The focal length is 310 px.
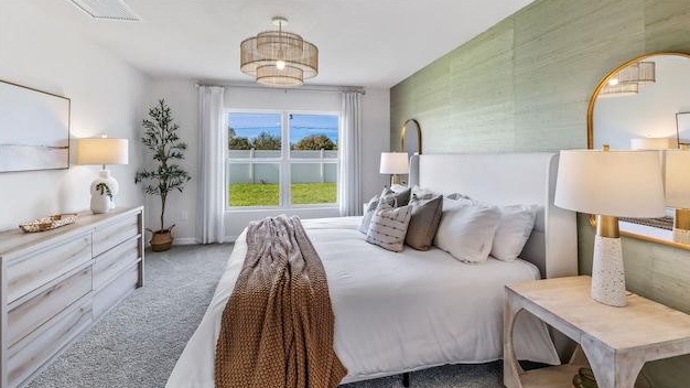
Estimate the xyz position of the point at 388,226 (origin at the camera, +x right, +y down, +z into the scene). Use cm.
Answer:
(33, 25, 236)

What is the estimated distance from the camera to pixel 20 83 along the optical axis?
2.33 meters

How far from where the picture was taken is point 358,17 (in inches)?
104

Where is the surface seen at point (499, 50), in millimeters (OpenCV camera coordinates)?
(1364, -1265, 2720)

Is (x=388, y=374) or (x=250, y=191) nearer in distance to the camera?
(x=388, y=374)

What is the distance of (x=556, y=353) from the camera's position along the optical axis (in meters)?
1.82

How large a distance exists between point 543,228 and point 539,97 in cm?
102

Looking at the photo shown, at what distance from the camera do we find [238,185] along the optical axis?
508cm

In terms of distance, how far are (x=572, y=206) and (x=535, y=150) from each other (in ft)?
3.66

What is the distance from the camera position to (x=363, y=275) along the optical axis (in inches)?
70.7

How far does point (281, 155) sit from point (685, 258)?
464 centimetres

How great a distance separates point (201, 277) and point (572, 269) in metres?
3.39

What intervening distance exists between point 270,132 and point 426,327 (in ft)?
13.7

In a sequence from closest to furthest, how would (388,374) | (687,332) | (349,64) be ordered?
(687,332), (388,374), (349,64)

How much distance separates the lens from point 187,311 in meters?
2.65

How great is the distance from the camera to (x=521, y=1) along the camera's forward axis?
2360mm

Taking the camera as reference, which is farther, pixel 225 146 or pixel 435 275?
pixel 225 146

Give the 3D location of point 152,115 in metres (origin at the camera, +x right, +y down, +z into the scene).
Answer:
(-2.70, -1.11, 4.36)

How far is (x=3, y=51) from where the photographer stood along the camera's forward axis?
2.18 metres

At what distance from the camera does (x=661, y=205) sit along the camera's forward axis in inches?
49.8

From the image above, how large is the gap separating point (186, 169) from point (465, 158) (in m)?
3.97

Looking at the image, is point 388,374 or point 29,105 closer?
point 388,374

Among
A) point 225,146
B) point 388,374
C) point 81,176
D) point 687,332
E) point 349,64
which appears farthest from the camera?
point 225,146
